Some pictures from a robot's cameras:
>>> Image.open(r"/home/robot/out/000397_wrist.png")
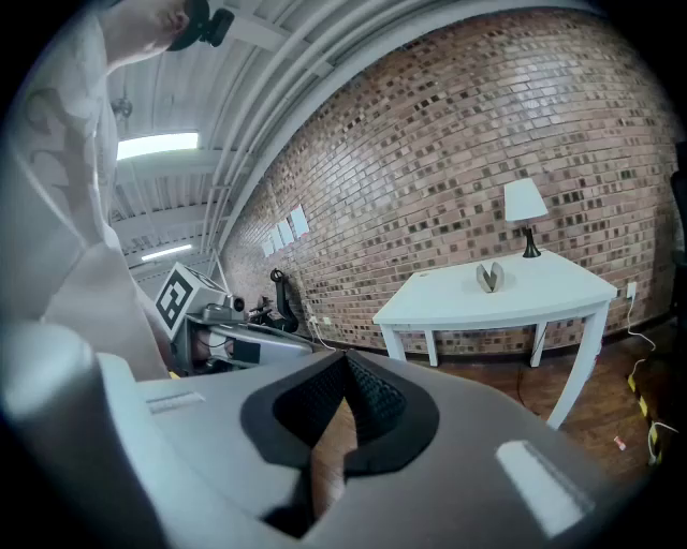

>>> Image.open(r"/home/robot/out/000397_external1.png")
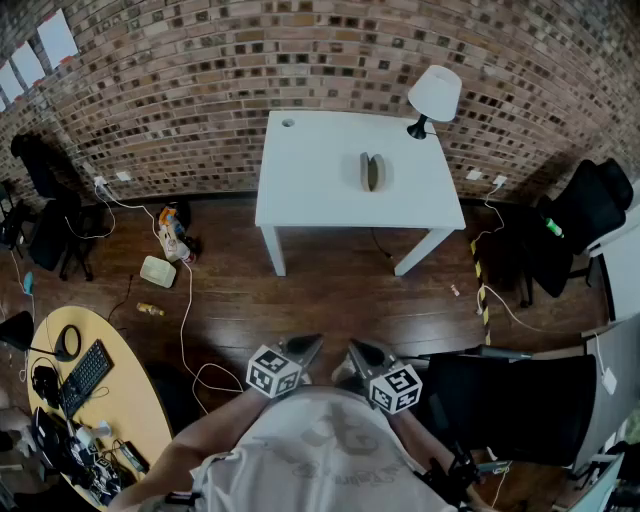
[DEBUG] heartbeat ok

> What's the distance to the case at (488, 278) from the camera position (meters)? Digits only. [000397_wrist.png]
0.49
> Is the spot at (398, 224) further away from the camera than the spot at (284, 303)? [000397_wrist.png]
no
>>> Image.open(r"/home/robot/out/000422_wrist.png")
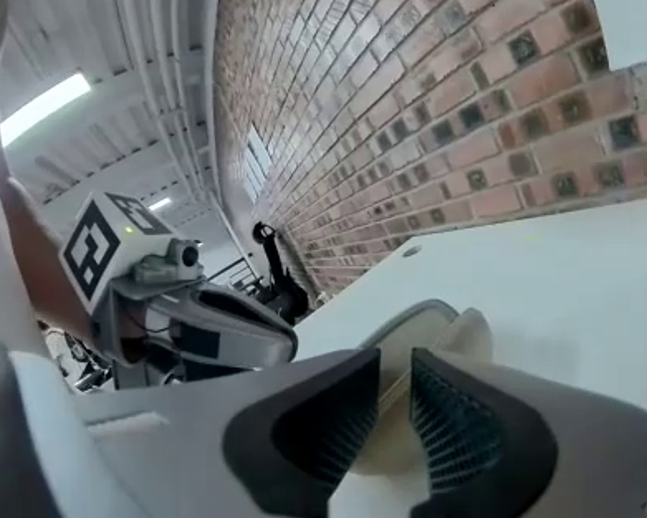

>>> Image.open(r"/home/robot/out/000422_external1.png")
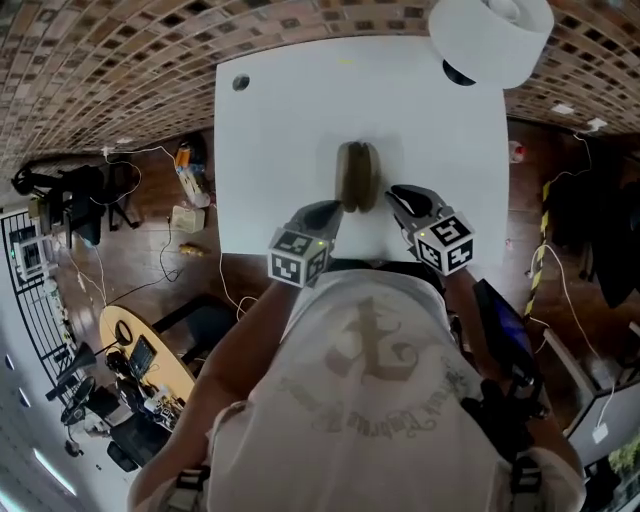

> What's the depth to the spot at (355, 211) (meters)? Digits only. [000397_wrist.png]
1.19
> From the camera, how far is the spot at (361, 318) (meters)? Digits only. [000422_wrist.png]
0.45
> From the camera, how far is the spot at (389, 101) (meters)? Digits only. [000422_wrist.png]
0.51
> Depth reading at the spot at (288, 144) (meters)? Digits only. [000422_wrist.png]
1.12
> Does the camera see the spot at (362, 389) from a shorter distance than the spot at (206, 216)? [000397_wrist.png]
yes
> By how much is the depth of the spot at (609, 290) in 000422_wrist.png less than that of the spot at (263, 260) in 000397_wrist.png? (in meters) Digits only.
2.24
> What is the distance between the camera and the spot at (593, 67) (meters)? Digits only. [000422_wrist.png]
0.15
